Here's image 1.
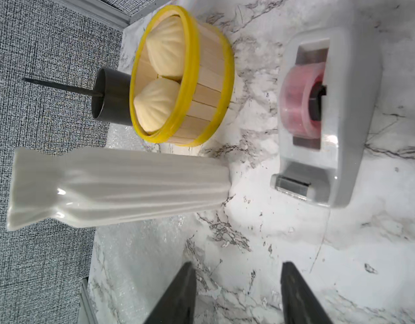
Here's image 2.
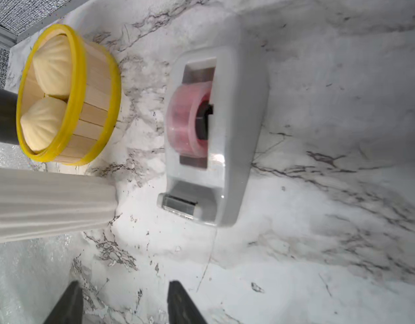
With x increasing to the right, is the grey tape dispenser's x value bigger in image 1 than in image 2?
yes

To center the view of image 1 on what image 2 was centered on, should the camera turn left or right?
right

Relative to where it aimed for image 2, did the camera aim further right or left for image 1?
left

